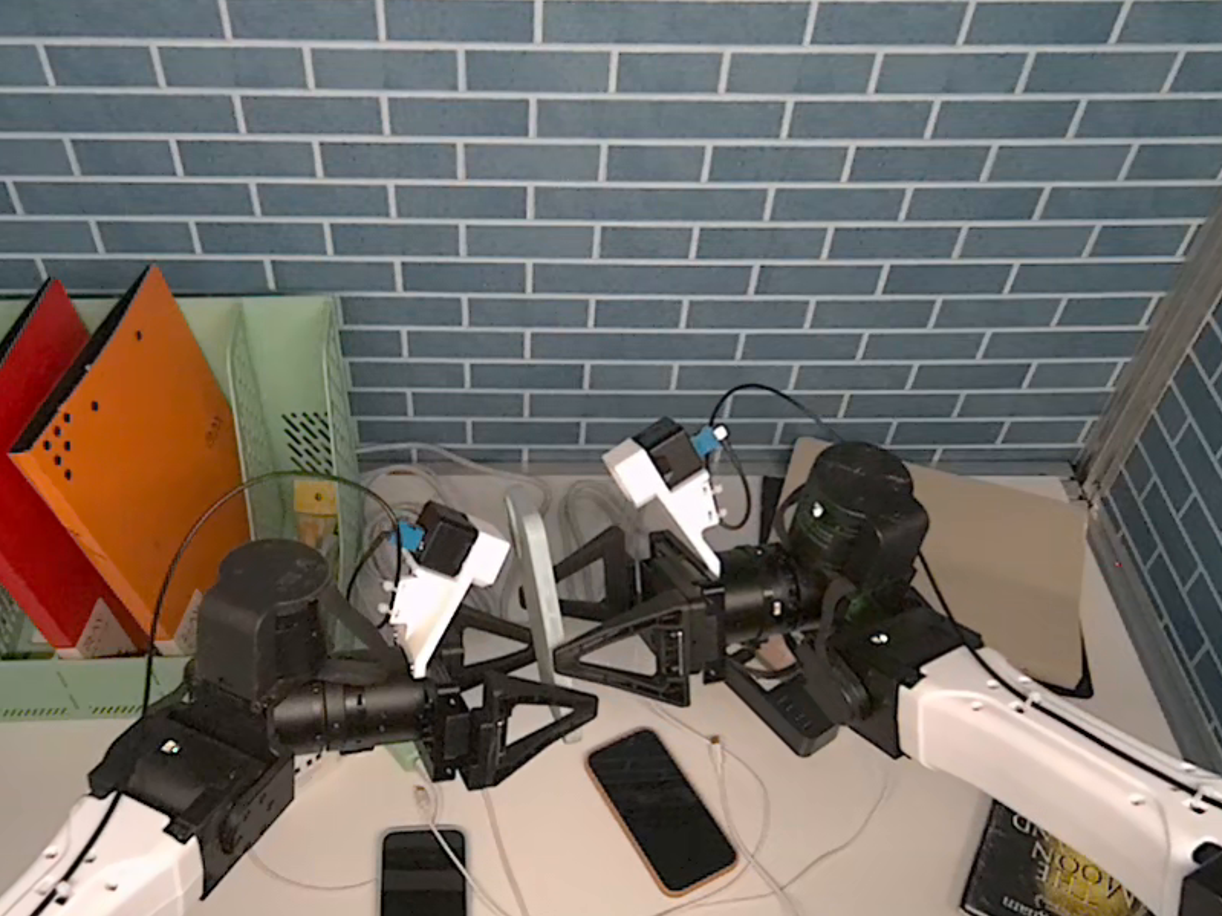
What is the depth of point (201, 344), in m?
1.034
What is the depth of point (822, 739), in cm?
100.3
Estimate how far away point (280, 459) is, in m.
1.139
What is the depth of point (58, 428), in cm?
83.5
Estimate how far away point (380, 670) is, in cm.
63.5
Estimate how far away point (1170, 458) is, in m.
1.151
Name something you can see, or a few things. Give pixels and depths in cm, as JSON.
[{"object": "phone in pink case", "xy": [676, 834], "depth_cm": 95.2}, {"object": "white charging cable", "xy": [779, 875], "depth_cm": 93.8}, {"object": "black phone", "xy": [422, 889], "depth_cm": 91.6}, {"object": "orange file folder", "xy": [110, 441], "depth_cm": 85.9}]
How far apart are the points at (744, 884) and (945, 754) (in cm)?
36.7
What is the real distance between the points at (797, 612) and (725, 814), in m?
0.355
